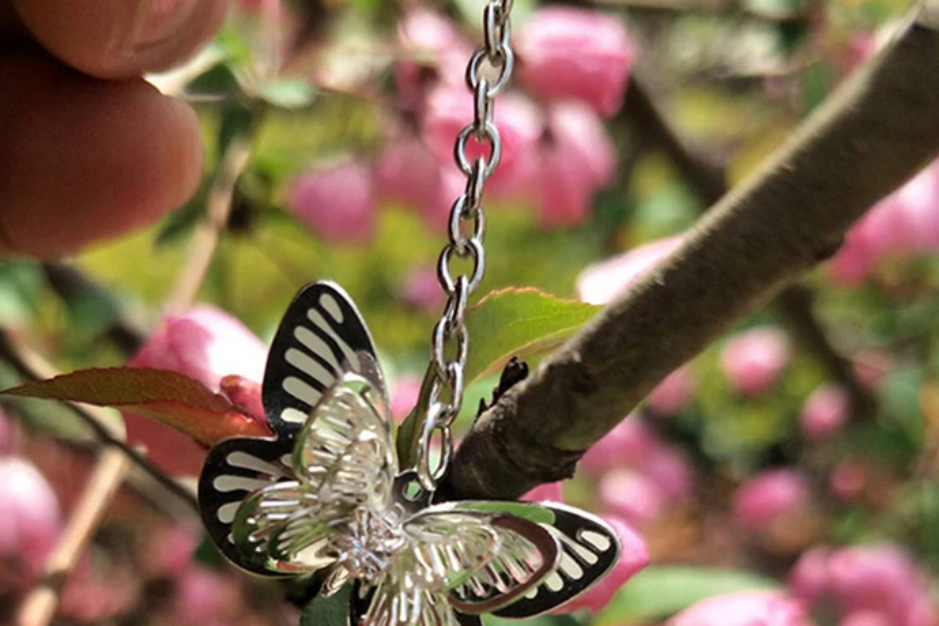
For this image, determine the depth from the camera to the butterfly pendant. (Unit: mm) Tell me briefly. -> It's 107 mm away.
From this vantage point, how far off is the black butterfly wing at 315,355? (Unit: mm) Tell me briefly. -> Depth: 109 mm.
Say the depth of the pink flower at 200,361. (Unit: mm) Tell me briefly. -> About 126 mm from the camera.
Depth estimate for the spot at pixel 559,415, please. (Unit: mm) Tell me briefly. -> The spot at pixel 559,415 sits about 106 mm away.
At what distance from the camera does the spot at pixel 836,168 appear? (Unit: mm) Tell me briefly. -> Approximately 99 mm.
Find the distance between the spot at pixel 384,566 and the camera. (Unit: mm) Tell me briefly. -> About 106 mm from the camera.
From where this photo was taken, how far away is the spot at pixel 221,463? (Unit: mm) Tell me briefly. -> 109 mm, roughly.
